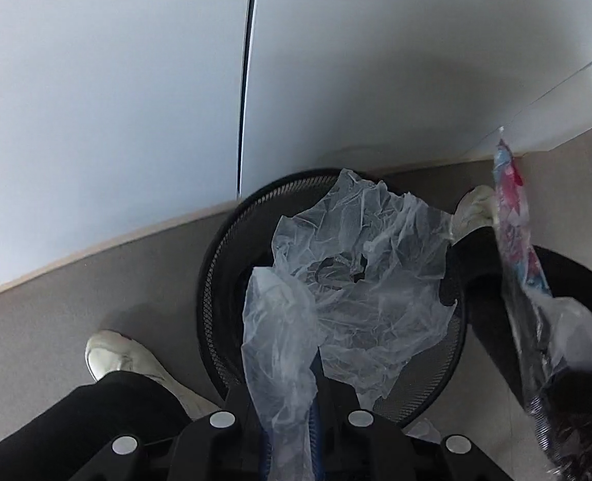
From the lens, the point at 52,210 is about 9.3 inches away.
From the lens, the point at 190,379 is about 17.8 inches away.
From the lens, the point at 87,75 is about 4.9 inches away.
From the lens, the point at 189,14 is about 4.7 inches away.
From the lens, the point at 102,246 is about 15.7 inches away.
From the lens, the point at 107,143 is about 7.6 inches away.
